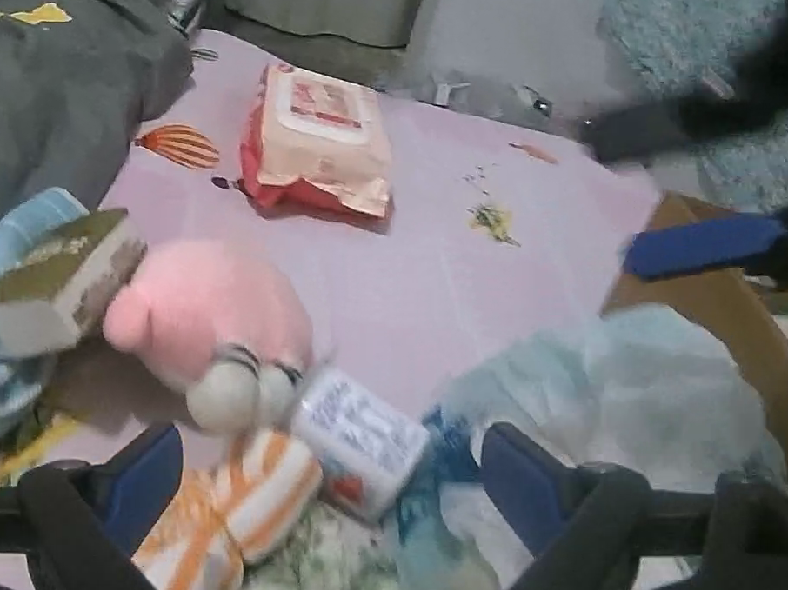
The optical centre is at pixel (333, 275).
1. Where would the pink plush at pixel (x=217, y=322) be in the camera's coordinate system (x right, y down, z forward)? Give x, y, z in millimeters.
(-45, 17, 259)
